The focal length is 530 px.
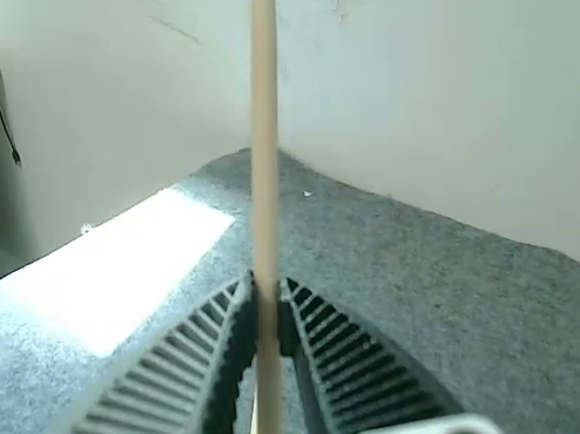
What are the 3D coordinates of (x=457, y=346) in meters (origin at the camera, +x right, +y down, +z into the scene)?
(0.115, 0.089, 0.372)

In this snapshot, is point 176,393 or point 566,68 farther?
point 566,68

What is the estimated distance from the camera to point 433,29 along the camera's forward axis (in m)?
0.435

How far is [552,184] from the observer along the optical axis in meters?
0.445

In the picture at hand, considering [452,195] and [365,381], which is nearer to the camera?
[365,381]

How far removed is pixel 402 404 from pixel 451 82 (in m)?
0.412

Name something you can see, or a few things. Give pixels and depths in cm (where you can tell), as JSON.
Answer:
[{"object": "pale round wooden chopstick", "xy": [263, 86]}, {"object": "grey carpet-like table cover", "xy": [500, 332]}, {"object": "white wall", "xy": [500, 62], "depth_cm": 41.7}]

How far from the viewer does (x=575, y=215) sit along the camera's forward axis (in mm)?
445

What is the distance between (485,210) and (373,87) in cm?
15.5

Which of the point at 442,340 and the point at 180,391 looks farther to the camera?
the point at 442,340

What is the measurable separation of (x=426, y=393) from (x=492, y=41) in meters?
0.391

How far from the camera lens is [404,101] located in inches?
19.21

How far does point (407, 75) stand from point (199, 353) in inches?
16.63

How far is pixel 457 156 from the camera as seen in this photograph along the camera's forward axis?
0.484 metres

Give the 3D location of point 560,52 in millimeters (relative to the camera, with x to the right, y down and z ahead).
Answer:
(201, -122, 386)

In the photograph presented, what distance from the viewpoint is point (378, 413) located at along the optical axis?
8.5cm

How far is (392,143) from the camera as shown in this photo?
0.519 metres

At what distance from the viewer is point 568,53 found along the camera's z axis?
1.258 ft
